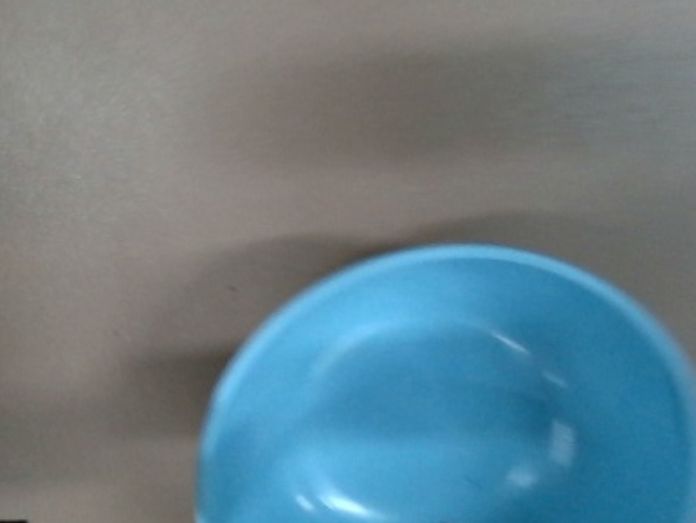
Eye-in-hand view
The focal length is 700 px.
I'd like the distance from the camera to the point at 631,105.
Answer: 21.5 centimetres
Give me the depth of the point at 393,348.
Answer: 21.5 centimetres
How far is the blue bowl at 457,469 from where the picture was taken?
Answer: 22.3 centimetres
What distance separates the point at 422,426 from the camera?
Answer: 22.0 centimetres
How far away does the point at 273,516 sit from the point where this was shot?
Answer: 20.8 centimetres
